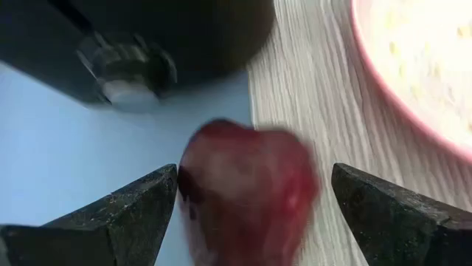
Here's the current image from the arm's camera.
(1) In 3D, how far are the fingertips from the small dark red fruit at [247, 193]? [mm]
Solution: 19 millimetres
